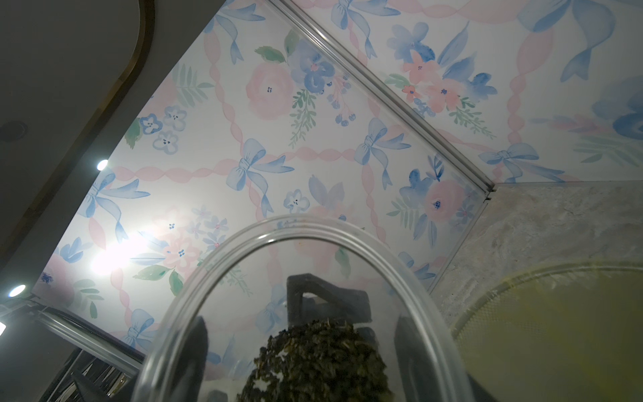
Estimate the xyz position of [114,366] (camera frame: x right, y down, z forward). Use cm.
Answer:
(-51.8, 41.5, 60.1)

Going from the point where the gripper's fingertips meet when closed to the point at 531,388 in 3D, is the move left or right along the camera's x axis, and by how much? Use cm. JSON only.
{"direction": "right", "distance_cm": 24.5}

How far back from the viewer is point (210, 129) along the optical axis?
0.599m

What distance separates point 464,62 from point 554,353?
1.574 feet

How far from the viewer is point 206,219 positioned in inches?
24.05

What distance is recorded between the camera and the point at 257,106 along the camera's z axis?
624 millimetres

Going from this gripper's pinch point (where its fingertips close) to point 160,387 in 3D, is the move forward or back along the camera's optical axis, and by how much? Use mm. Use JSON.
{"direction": "back", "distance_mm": 32}

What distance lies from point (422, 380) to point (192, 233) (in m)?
0.637

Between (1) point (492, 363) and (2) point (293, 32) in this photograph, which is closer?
(1) point (492, 363)

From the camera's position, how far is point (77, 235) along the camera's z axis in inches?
22.58

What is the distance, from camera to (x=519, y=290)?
243 mm

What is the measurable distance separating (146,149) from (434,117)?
2.557ft

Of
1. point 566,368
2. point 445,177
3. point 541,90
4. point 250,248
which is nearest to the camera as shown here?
point 250,248

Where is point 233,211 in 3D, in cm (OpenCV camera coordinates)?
(-20.5, 2.6, 62.1)

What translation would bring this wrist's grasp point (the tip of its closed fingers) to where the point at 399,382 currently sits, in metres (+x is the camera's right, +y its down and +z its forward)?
(0.045, 0.034, 0.017)

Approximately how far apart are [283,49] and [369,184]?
1.452ft

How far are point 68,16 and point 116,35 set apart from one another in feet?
0.831

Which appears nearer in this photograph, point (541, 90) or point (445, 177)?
point (541, 90)

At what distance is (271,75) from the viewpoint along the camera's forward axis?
0.631 m

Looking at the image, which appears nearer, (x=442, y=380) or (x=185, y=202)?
(x=442, y=380)

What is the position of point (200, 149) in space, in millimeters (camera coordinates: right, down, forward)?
(-283, -127, 596)

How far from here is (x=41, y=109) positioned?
50.89 inches

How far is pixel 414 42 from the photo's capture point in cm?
49.6

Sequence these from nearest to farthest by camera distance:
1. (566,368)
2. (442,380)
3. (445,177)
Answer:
(442,380)
(566,368)
(445,177)

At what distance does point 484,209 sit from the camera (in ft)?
2.255

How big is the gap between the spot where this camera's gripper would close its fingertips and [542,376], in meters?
0.322

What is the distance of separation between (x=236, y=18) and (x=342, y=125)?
1.283 ft
